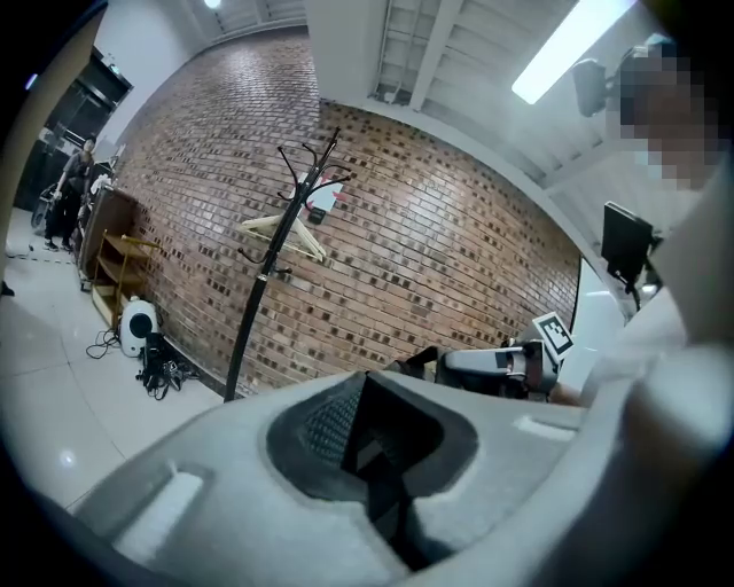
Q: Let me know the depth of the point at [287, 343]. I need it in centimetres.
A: Seen from the camera, the point at [287, 343] lies at a depth of 98.0 centimetres.
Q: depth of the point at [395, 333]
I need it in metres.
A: The depth of the point at [395, 333] is 1.026 metres.
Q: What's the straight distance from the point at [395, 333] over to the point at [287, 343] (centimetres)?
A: The actual distance between the point at [395, 333] and the point at [287, 343] is close to 66.1 centimetres.
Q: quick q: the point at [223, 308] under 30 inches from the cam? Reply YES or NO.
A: NO.
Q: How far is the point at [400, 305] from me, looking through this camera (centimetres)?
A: In camera coordinates, the point at [400, 305] has a depth of 102.9 centimetres.
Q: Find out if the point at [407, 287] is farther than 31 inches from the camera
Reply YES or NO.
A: YES.
